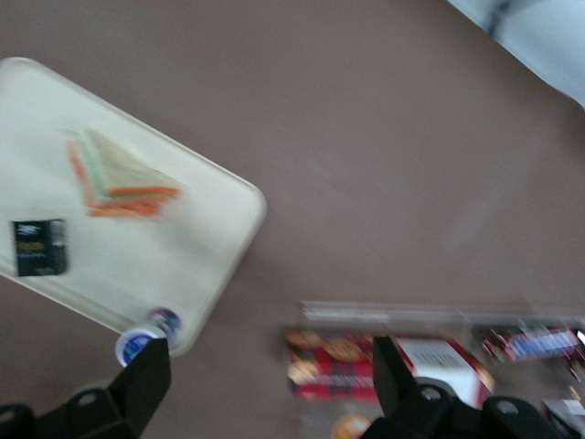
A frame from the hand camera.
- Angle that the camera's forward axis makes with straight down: 5°
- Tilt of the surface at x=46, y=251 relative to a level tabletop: 6°
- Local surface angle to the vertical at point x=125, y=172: 90°
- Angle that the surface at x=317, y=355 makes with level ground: 90°
